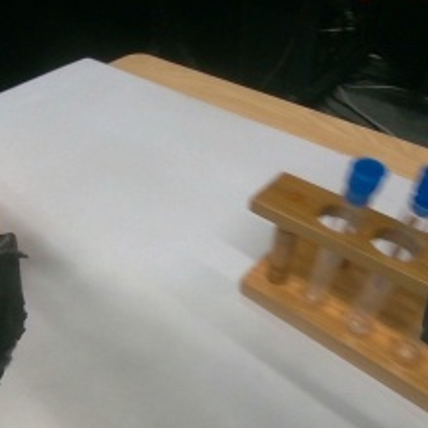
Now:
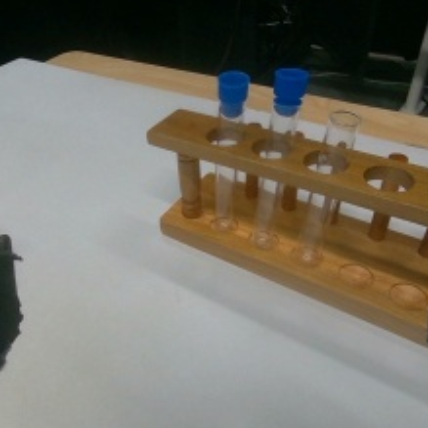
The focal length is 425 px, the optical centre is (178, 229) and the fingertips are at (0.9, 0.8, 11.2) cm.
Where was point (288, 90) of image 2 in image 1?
out of view
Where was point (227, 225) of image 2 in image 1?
[315, 298]
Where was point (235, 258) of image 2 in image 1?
[322, 338]
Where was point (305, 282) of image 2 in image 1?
[402, 382]
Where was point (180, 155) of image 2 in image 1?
[282, 229]
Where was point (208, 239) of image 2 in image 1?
[294, 312]
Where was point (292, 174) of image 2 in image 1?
[416, 281]
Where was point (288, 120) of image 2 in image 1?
[423, 221]
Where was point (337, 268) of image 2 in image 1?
out of view
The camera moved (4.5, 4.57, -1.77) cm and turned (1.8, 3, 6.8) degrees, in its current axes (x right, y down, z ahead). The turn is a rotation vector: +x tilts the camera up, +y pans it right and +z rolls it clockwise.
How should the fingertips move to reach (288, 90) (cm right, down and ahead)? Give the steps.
Same point in image 1: out of view, so can't triangulate
Depth: about 20.5 cm
Right of the camera = (x - centre x) * depth / focal length = (288 - 178) * 20.5 / 425 = 5.3 cm
Down from the camera = (y - centre y) * depth / focal length = (90 - 229) * 20.5 / 425 = -6.7 cm
Offset = (right, down, depth) - fingertips = (5.3, -6.7, 20.5) - (0.9, 0.8, 11.2) = (4.4, -7.5, 9.3) cm
Between the fingers? no
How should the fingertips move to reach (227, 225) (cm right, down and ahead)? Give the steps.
Same point in image 1: (315, 298)
Lens distortion: small
Corrected for the turn = (315, 298) rotated by (-1.8, -3, -6.8) degrees = (299, 295)
Disparity in x = 299 - 227 = 72 px
Pixels from centre = 299 - 178 = 121 px
Depth = (focal length * move right - pixels from centre * move ahead) / disparity = (425 * 4.5 - 121 * (-1.77)) / 72 = (1912.5 - (-214.17)) / 72 = 2126.67 / 72 = 29.5 cm
Right of the camera = (x - centre x) * depth / focal length = (227 - 178) * 29.5 / 425 = 3.4 cm
Down from the camera = (y - centre y) * depth / focal length = (225 - 229) * 29.5 / 425 = -0.3 cm
Offset = (right, down, depth) - fingertips = (3.4, -0.3, 29.5) - (0.9, 0.8, 11.2) = (2.5, -1.1, 18.3) cm
Between the fingers? no
